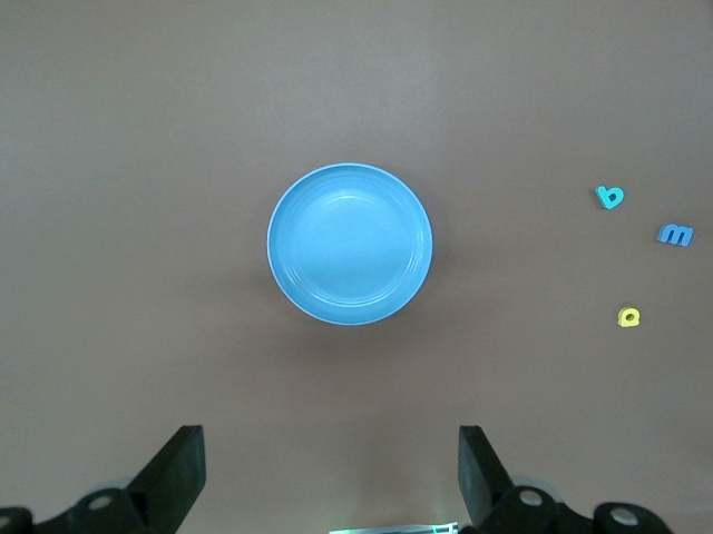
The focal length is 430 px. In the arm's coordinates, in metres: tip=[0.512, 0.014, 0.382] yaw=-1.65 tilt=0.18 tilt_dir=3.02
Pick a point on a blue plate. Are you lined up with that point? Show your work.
Blue plate: at (350, 241)
Spot straight below the gripper: (353, 240)
Gap right in the picture ≈ -0.004 m
Gap up in the picture ≈ -0.002 m
Picture right, in the arm's axes = (cos(yaw), sin(yaw)) = (cos(-1.65), sin(-1.65)) = (-0.079, -0.997)
Picture up, in the arm's axes = (-sin(yaw), cos(yaw)) = (0.997, -0.079)
Move = gap right * picture right + gap up * picture up = -0.004 * (-0.079, -0.997) + (-0.002) * (0.997, -0.079) = (-0.002, 0.004) m
Target = tip + move = (0.512, 0.014) + (-0.002, 0.004) = (0.510, 0.018) m
Length of the move = sqrt((-0.002)^2 + 0.004^2) = 0.004 m
Lined up (within 0.02 m)? 0.004 < 0.02, so yes
